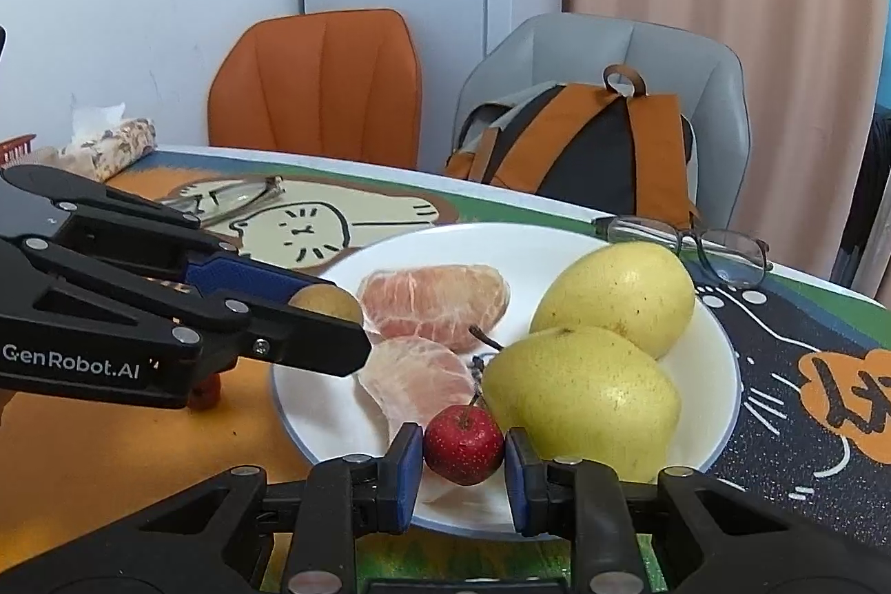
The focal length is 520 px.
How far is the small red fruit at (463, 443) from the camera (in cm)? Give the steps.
Actual size ≈ 2.3 cm
Edge pixels: (463, 405), (463, 485)
Apparent size = 485 - 405 = 80 px
Depth = focal length · actual size / apparent size = 520 · 2.3 / 80 = 14.9 cm
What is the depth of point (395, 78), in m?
0.94
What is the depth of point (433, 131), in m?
1.06
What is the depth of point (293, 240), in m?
0.37
